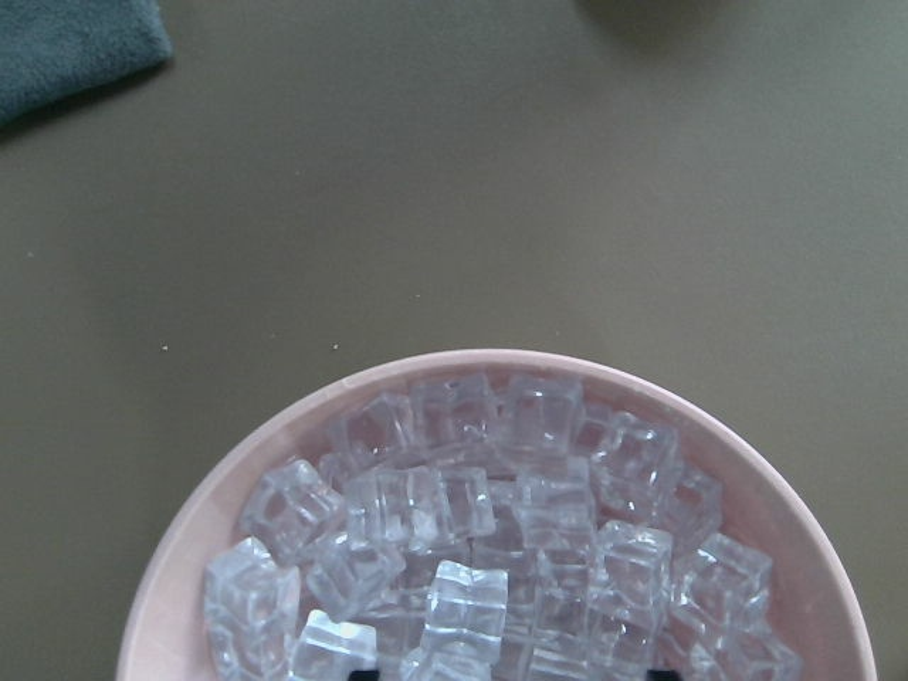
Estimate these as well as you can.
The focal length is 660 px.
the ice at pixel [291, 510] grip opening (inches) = 1
